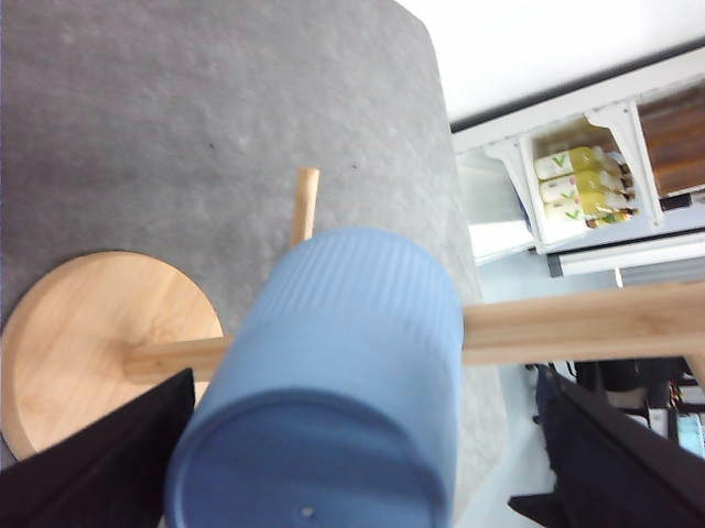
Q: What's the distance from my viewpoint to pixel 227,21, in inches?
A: About 18.5 inches.
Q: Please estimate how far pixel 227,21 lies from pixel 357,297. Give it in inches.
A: About 17.5 inches.
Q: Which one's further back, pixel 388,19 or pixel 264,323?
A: Pixel 388,19.
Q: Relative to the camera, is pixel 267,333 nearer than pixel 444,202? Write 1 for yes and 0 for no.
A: 1
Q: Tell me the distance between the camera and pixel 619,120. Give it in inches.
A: About 55.9 inches.
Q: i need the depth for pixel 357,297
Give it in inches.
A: About 4.5 inches.
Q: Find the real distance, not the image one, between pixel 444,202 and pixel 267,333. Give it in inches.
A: About 30.3 inches.
